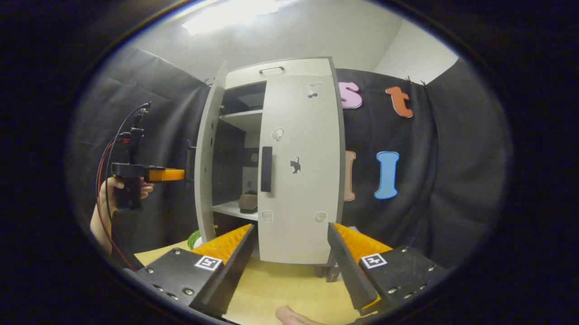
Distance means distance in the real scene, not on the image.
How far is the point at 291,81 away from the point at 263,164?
374mm

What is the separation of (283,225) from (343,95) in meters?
0.85

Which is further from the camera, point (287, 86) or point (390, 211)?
point (390, 211)

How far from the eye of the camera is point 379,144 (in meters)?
0.71

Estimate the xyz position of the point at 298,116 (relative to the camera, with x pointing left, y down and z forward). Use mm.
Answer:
(-23, -183, 441)

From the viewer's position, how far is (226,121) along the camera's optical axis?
2.001 feet

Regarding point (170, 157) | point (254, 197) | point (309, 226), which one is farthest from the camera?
point (170, 157)

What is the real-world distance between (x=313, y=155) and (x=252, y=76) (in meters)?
0.49

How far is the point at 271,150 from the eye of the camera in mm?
420

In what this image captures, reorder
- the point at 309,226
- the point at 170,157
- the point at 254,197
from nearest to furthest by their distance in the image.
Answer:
the point at 309,226 < the point at 254,197 < the point at 170,157

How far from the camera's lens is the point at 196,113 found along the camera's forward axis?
840 mm

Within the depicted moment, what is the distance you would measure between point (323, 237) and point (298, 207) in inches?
5.49

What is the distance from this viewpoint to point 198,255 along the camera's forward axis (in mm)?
64

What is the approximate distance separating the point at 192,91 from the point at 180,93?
0.12 metres

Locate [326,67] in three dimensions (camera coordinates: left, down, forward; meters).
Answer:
(-0.150, -0.468, 0.462)

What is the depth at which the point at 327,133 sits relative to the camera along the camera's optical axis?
1.389ft

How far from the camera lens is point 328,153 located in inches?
16.52

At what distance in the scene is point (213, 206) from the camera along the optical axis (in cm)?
54.0

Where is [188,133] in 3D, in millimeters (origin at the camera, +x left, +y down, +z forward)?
(712, -257, 801)

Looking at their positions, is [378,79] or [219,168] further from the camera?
[378,79]

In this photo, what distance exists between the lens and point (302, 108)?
0.44m

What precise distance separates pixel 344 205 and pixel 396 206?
358mm
